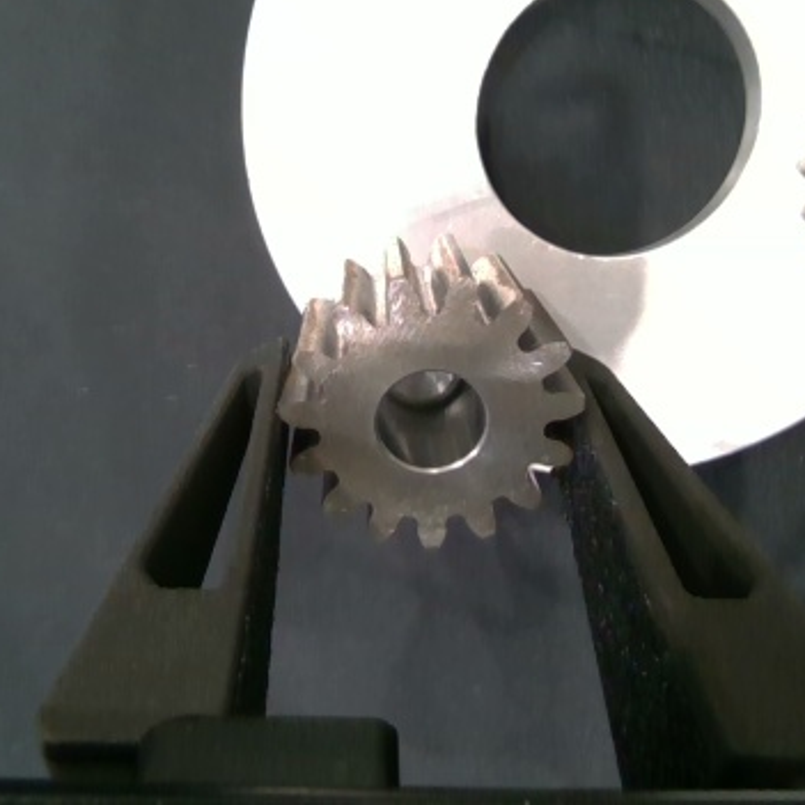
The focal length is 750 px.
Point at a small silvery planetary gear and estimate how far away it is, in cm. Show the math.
Pixel: (439, 315)
Opposite edges: (294, 354), (548, 424)
Span in pixels = sqrt((548 - 294)**2 + (424 - 354)**2) = 263 px
True span ~ 3.6 cm
Depth = focal length * true span / span in pixels = 750 * 3.6 / 263 = 10.3 cm
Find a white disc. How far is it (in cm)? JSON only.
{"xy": [735, 326], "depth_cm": 14.3}
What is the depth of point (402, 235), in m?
0.143
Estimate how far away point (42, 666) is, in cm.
18.3
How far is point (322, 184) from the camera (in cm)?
14.2
